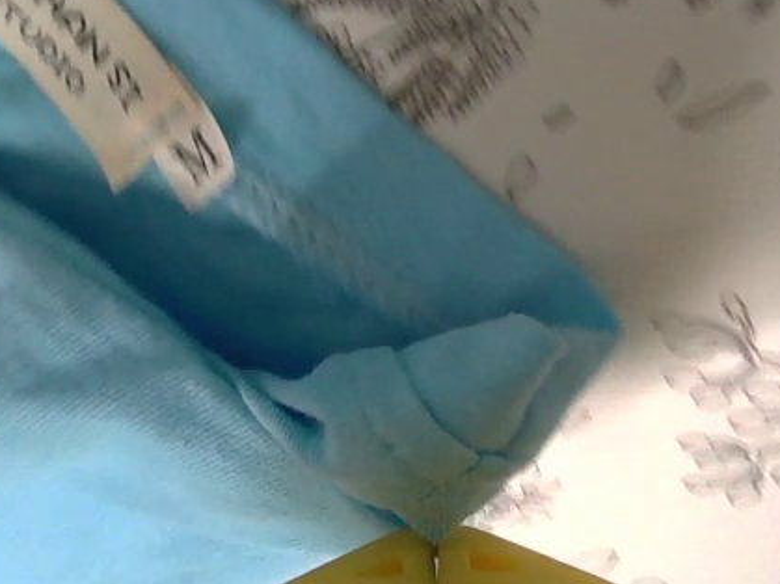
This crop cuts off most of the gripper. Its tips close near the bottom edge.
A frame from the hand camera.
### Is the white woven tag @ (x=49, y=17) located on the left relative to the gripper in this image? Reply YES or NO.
YES.

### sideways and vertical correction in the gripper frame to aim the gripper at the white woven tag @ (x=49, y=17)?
It's 1.9 inches left and 2.5 inches up.

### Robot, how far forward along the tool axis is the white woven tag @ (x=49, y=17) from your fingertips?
Around 1.0 inches forward.

